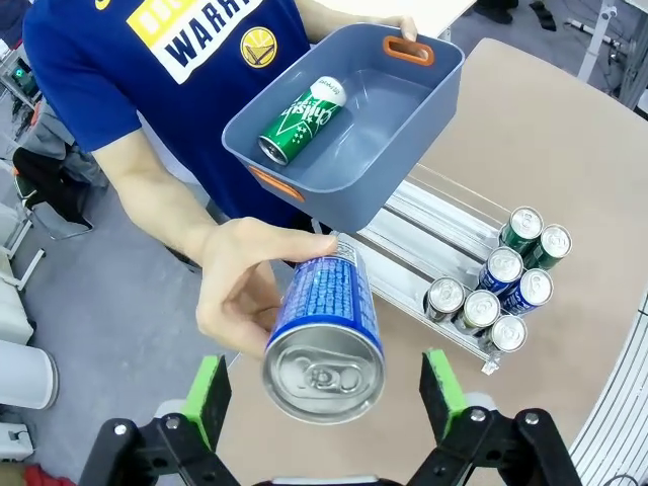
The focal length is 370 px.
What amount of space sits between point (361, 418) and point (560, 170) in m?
0.618

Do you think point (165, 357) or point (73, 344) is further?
point (73, 344)

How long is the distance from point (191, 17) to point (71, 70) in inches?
7.05

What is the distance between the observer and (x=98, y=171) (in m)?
2.049

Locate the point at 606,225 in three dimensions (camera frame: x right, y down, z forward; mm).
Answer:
(560, -41, 575)

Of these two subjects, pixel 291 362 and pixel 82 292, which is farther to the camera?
pixel 82 292

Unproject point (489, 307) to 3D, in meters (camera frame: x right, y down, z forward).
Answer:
(0.226, 0.085, 0.466)

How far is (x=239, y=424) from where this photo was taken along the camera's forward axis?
59.8cm

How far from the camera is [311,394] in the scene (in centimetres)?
16.6

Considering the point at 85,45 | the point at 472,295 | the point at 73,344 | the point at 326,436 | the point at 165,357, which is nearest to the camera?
the point at 85,45

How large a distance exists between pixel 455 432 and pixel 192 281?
5.876 feet

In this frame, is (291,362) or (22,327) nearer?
(291,362)

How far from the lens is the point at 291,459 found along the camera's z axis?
1.833 ft

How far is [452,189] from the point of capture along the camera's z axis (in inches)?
26.39

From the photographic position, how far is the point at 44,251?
2.050 metres

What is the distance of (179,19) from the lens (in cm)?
39.9

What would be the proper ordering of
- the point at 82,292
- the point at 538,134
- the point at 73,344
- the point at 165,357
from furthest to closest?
the point at 82,292 > the point at 73,344 > the point at 165,357 > the point at 538,134

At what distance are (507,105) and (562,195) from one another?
0.804 feet

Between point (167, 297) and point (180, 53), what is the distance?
1.541 m

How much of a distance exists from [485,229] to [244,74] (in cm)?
49.2

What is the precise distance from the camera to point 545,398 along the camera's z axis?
504 mm

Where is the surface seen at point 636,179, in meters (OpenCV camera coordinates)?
(0.686, -0.146, 0.586)

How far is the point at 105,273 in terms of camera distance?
1881 millimetres
